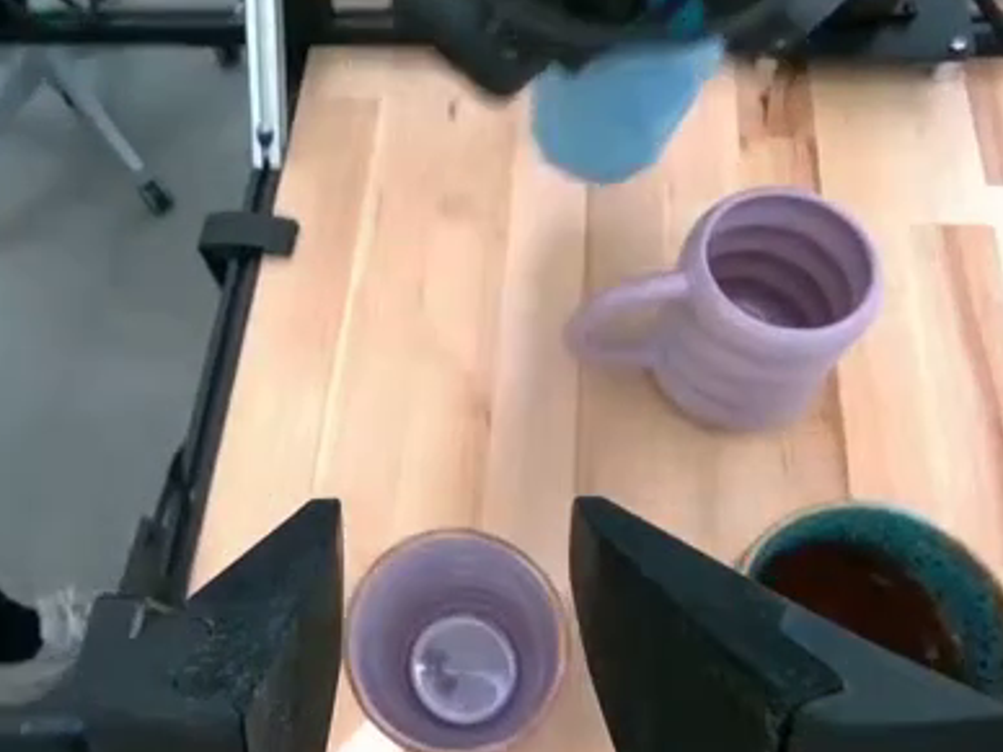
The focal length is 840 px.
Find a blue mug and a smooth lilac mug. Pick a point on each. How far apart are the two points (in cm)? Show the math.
Blue mug: pixel (626, 94), depth ≈ 37.2 cm
Smooth lilac mug: pixel (453, 647), depth ≈ 40.5 cm
Offset in the image plane ≈ 26.6 cm
Depth offset = 40.5 − 37.2 = 3.3 cm
Straight-line distance = √(offset in the image plane² + depth offset²) = √(26.6² + 3.3²) = 26.8 cm
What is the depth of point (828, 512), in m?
0.313
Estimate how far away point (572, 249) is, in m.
0.504
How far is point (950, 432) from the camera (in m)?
0.432
